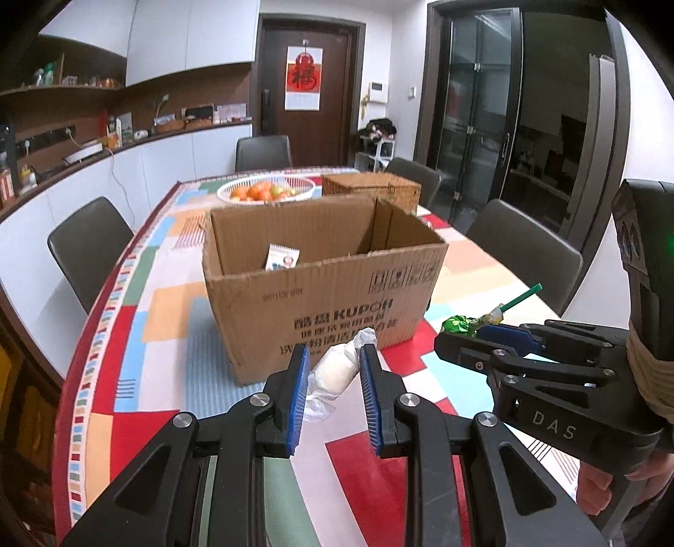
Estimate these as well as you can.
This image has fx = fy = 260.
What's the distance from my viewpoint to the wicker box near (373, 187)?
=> Maybe 61 centimeters.
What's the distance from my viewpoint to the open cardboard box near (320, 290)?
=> Maybe 22 centimeters.
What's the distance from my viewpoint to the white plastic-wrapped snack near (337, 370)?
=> Maybe 11 centimeters.
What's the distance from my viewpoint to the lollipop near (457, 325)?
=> Maybe 16 centimeters.
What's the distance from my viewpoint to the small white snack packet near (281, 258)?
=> Maybe 33 centimeters.
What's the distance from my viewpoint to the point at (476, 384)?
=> Maybe 28 centimeters.
